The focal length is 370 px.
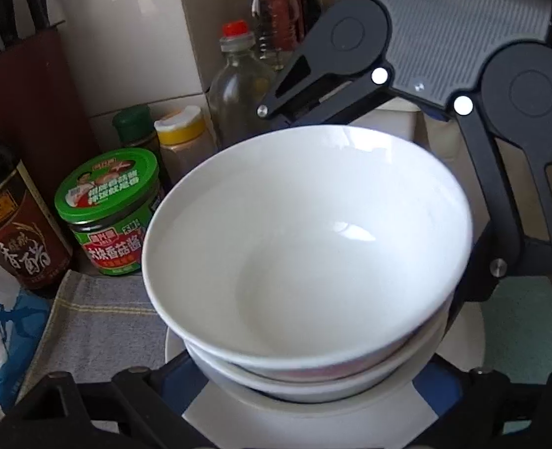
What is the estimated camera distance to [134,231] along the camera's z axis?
0.983 ft

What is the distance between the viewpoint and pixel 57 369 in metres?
0.248

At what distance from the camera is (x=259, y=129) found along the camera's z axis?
32.0 cm

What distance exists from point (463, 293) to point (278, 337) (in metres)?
0.073

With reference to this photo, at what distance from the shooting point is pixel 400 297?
0.129m

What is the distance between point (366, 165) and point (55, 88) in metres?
0.332

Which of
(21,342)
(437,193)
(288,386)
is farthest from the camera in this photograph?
(21,342)

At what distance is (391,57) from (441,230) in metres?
0.077

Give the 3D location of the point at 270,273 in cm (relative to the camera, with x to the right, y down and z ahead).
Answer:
(-0.2, 2.0, 15.2)

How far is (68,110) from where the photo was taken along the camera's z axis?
33.4 centimetres

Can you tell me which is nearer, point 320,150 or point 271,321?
point 271,321

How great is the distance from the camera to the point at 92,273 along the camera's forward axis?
329mm

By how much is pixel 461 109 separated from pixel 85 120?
1.227 feet

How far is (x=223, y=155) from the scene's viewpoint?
0.152 metres

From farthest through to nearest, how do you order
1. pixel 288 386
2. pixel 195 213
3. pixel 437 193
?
pixel 195 213
pixel 437 193
pixel 288 386

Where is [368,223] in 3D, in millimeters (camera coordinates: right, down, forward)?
(40, -1, 156)

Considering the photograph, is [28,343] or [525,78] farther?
[28,343]

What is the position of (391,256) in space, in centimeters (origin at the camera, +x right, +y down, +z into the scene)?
(4.7, 1.3, 14.5)

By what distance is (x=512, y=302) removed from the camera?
0.219 metres

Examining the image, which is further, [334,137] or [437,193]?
[334,137]

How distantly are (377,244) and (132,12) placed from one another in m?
0.325

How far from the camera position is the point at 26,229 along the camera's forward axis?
0.900ft

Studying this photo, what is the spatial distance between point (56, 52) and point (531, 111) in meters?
0.395
